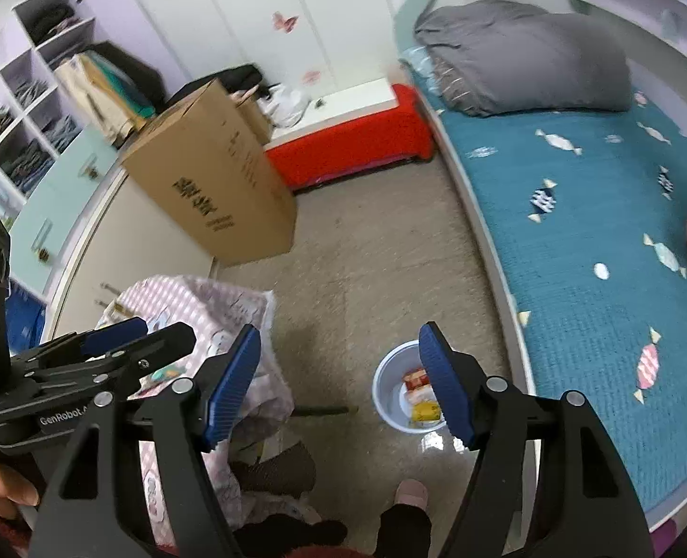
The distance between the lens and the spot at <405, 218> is 50 in.
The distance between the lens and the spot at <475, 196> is 28 in.
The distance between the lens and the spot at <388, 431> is 34 in.
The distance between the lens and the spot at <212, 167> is 38 in.
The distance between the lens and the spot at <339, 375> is 41 in.
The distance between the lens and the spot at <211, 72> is 46 in.
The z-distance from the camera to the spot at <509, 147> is 29 in.
